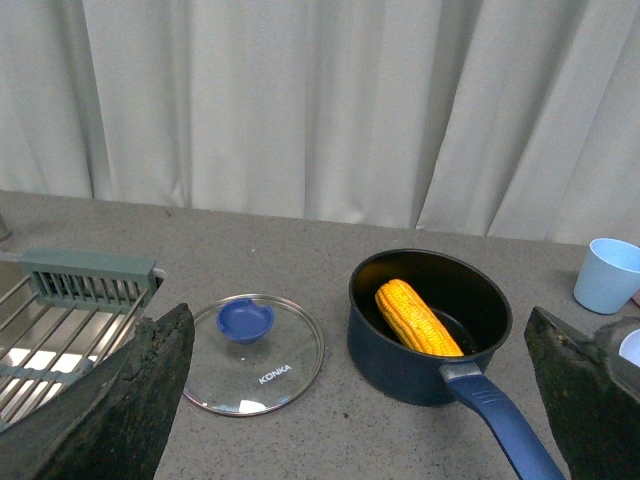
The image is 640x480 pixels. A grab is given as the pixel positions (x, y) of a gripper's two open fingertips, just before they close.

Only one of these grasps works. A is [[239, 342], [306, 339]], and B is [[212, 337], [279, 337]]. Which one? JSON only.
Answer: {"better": "B", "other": "finger_hits_object"}

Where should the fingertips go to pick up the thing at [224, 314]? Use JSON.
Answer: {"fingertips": [[208, 342], [283, 334]]}

